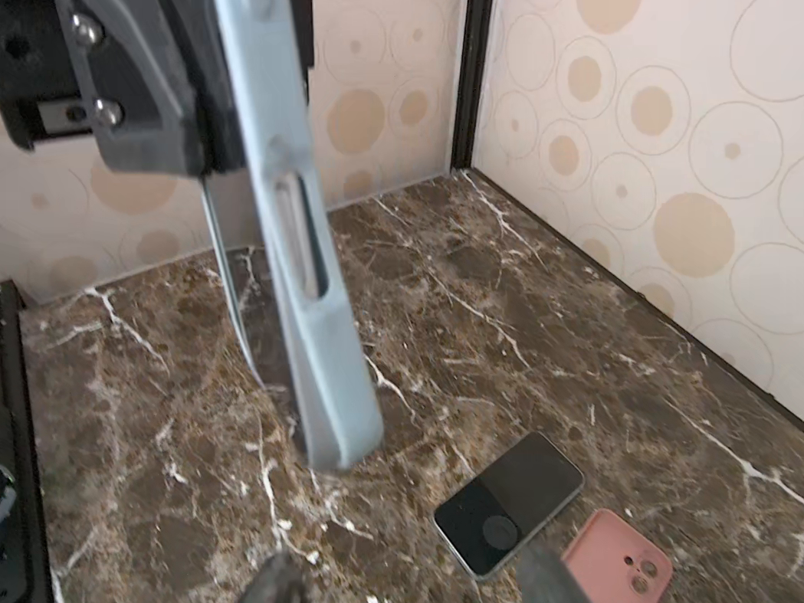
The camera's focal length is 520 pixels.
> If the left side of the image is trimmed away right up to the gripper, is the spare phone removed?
No
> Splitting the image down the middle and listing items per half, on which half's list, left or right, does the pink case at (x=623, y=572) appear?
Right
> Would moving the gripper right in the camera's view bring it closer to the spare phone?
Yes
